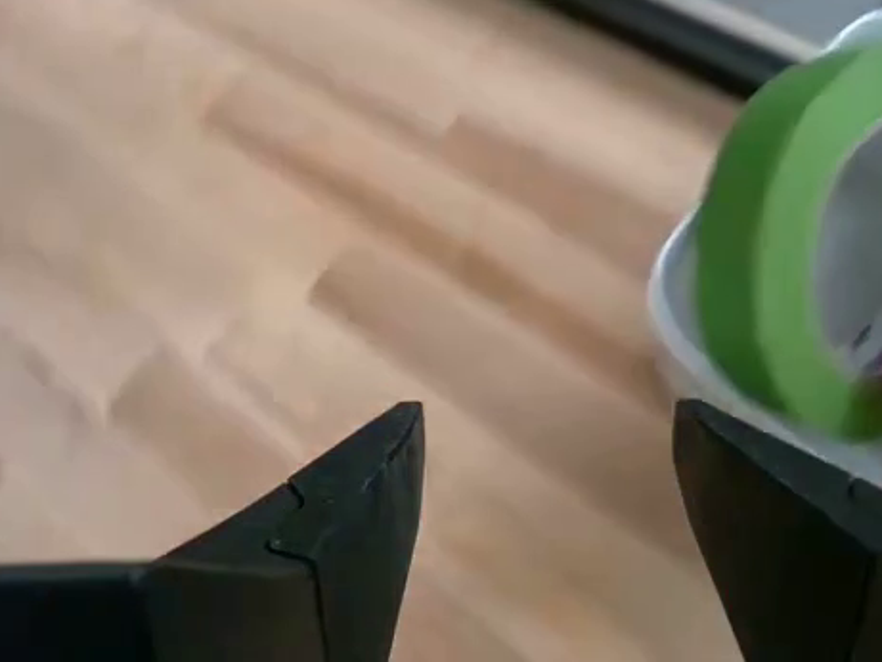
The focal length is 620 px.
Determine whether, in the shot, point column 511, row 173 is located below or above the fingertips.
above
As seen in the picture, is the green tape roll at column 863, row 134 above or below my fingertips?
above
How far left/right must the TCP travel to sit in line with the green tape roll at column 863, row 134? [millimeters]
right by 90 mm
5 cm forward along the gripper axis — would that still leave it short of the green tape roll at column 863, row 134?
yes
